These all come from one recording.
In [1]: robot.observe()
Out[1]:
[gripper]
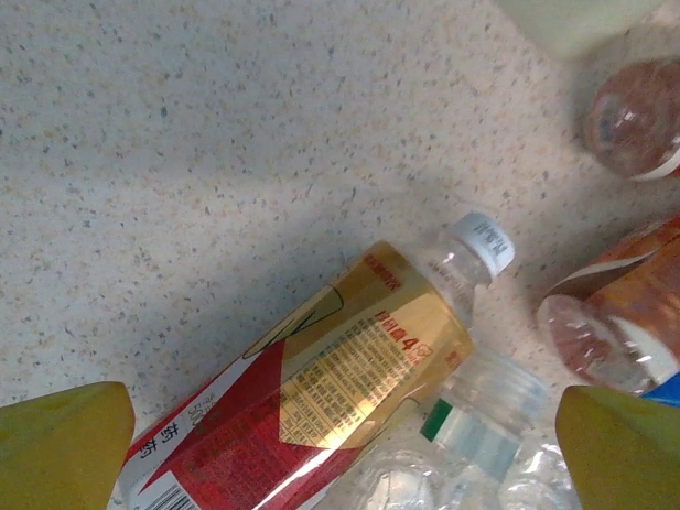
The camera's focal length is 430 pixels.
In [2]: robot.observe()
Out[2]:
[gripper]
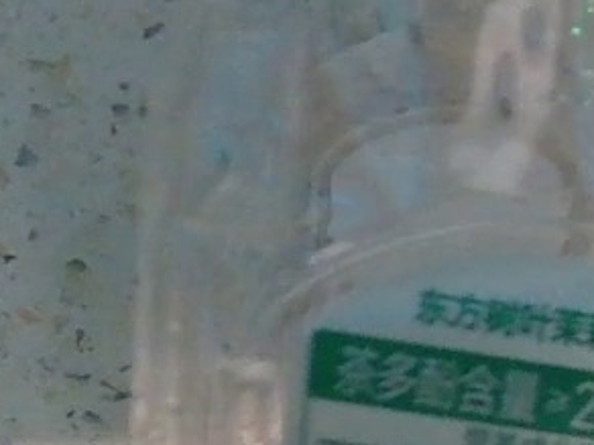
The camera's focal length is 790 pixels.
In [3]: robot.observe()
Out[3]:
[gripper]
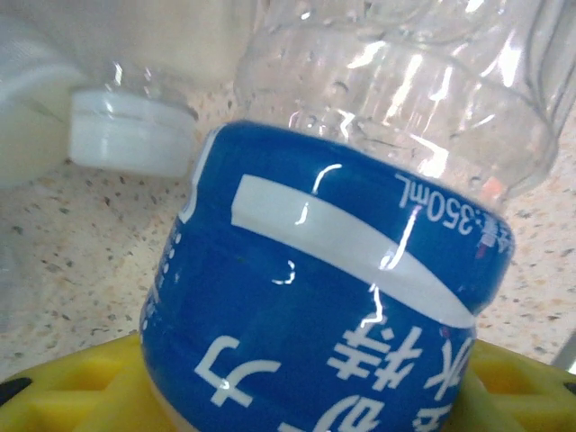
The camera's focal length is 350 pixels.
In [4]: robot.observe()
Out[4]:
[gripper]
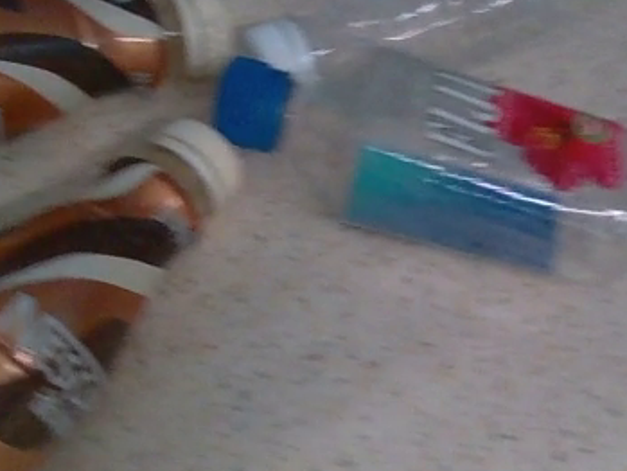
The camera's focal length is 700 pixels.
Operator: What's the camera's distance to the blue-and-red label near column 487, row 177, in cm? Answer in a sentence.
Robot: Looking through the camera, the blue-and-red label near column 487, row 177 is about 23.4 cm away.
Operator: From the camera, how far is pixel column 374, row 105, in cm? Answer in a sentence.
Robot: The distance from the camera to pixel column 374, row 105 comes out to 24.0 cm.
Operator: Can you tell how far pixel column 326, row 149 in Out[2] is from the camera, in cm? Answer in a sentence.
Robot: The estimated depth of pixel column 326, row 149 in Out[2] from the camera is 10.0 cm.
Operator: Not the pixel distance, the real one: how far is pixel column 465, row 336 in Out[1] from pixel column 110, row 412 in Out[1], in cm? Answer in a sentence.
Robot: As the crow flies, pixel column 465, row 336 in Out[1] to pixel column 110, row 412 in Out[1] is 12.8 cm.
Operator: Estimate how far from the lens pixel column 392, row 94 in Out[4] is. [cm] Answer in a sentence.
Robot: The camera sees pixel column 392, row 94 in Out[4] at a depth of 24.1 cm.
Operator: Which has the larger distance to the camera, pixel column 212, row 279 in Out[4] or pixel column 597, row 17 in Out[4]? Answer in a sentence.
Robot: Looking at pixel column 212, row 279 in Out[4] and pixel column 597, row 17 in Out[4], the one further back is pixel column 597, row 17 in Out[4].
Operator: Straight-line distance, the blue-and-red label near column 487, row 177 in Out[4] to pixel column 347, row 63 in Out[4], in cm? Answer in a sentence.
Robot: Between the blue-and-red label near column 487, row 177 in Out[4] and pixel column 347, row 63 in Out[4], the distance is 6.6 cm.
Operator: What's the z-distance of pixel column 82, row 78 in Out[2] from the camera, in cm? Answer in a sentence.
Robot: The depth at pixel column 82, row 78 in Out[2] is 10.2 cm.
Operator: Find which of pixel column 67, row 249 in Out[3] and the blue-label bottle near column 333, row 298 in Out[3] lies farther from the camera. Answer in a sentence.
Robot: As for pixel column 67, row 249 in Out[3] and the blue-label bottle near column 333, row 298 in Out[3], the farther away is pixel column 67, row 249 in Out[3].
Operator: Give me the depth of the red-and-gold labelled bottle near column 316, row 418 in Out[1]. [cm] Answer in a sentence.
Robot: The camera is separated from the red-and-gold labelled bottle near column 316, row 418 in Out[1] by 15.5 cm.
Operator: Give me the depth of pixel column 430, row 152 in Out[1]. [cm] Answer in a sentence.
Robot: Relative to the camera, pixel column 430, row 152 in Out[1] sits at a depth of 23.4 cm.
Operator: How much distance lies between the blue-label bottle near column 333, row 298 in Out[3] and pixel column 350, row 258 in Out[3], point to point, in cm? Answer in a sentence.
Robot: The straight-line distance between the blue-label bottle near column 333, row 298 in Out[3] and pixel column 350, row 258 in Out[3] is 0.6 cm.
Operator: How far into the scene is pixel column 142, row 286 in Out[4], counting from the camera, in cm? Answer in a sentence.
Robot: Relative to the camera, pixel column 142, row 286 in Out[4] sits at a depth of 22.0 cm.
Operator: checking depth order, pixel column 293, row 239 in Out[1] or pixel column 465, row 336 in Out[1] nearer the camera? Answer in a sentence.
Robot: In the comparison between pixel column 293, row 239 in Out[1] and pixel column 465, row 336 in Out[1], the closer to the camera is pixel column 465, row 336 in Out[1].
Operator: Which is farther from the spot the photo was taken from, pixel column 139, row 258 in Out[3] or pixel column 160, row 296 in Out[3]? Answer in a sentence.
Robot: Comparing how far pixel column 139, row 258 in Out[3] and pixel column 160, row 296 in Out[3] are from the camera, the farther is pixel column 139, row 258 in Out[3].
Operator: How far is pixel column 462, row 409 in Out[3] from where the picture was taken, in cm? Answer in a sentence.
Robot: The estimated depth of pixel column 462, row 409 in Out[3] from the camera is 6.0 cm.
